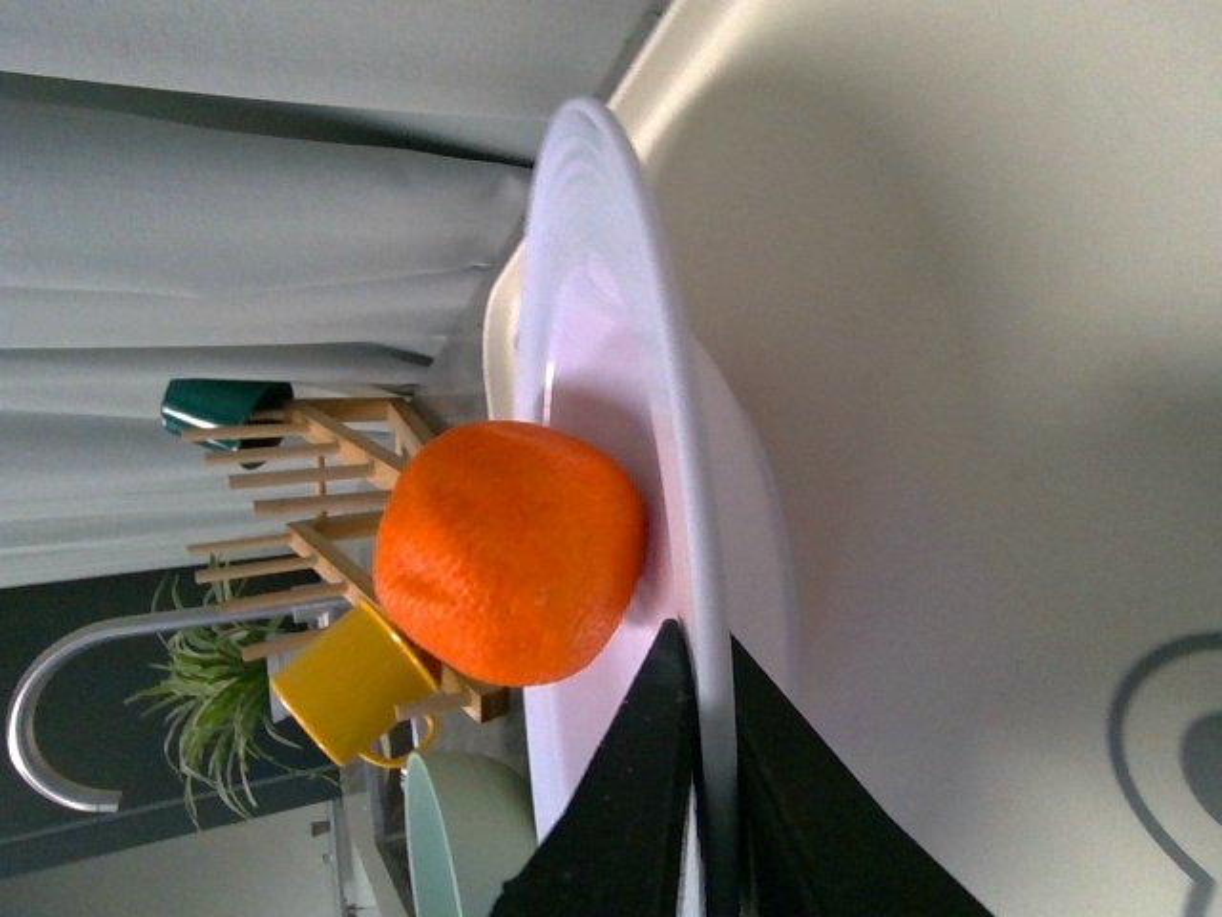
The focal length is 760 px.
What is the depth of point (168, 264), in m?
0.300
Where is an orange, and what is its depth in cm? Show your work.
Location: (510, 535)
Edge pixels: (387, 511), (633, 593)
Apparent size = sqrt((633 - 387)**2 + (593 - 511)**2) = 259 px
Actual size ~ 5.4 cm
Distance = focal length * actual size / apparent size = 760 * 5.4 / 259 = 15.8 cm
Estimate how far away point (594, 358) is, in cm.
19.0
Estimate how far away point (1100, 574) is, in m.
0.105
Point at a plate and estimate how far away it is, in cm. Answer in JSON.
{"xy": [613, 371], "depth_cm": 18.2}
